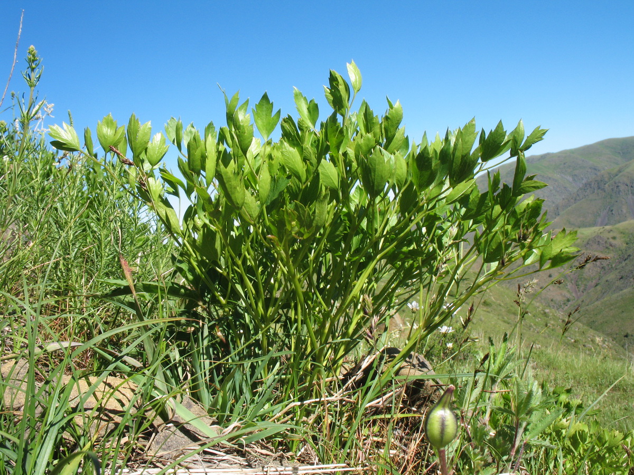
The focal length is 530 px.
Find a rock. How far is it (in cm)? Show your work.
Location: (403, 370)
Edges: (348, 370), (436, 380)
Apparent span = √((436 − 348)² + (380 − 370)²) = 89 px
True span ≈ 10.7 cm
Depth = focal length × true span ÷ apparent span = 530 × 10.7 ÷ 89 = 63.7 cm
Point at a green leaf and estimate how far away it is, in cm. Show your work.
Location: (210, 158)
Edges: (210, 186), (211, 133)
Apparent span = √((211 − 210)² + (186 − 133)²) = 53 px
True span ≈ 4.6 cm
Depth = focal length × true span ÷ apparent span = 530 × 4.6 ÷ 53 = 46.0 cm
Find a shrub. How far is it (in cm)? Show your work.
Location: (324, 234)
Edges: (57, 146), (571, 234)
Apparent span = √((571 − 57)² + (234 − 146)²) = 521 px
True span ≈ 53.0 cm
Depth = focal length × true span ÷ apparent span = 530 × 53.0 ÷ 521 = 53.9 cm
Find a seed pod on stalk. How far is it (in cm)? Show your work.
Location: (441, 421)
Edges: (437, 447), (450, 385)
Apparent span = √((450 − 437)² + (447 − 385)²) = 63 px
True span ≈ 4.4 cm
Depth = focal length × true span ÷ apparent span = 530 × 4.4 ÷ 63 = 37.0 cm
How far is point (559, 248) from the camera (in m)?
0.554
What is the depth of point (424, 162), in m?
0.469
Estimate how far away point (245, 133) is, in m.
0.502
